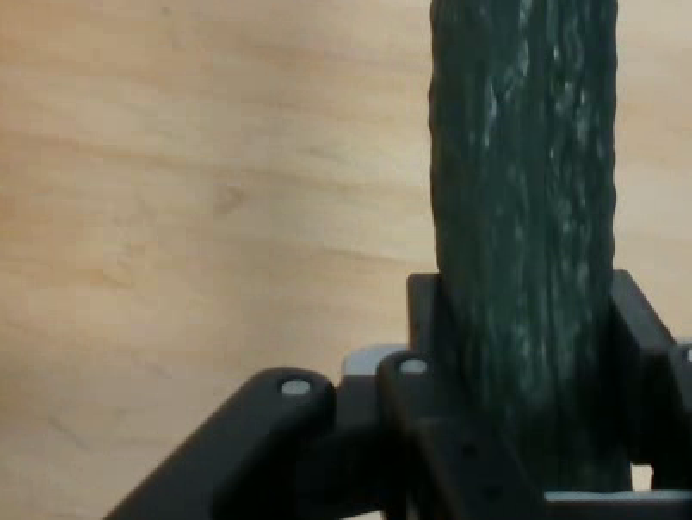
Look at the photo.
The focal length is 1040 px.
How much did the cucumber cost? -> The photo can't show what the cucumber cost.
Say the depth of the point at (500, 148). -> Estimated at 17.0 centimeters.
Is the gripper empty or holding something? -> Holding something
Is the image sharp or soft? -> Soft and slightly blurry
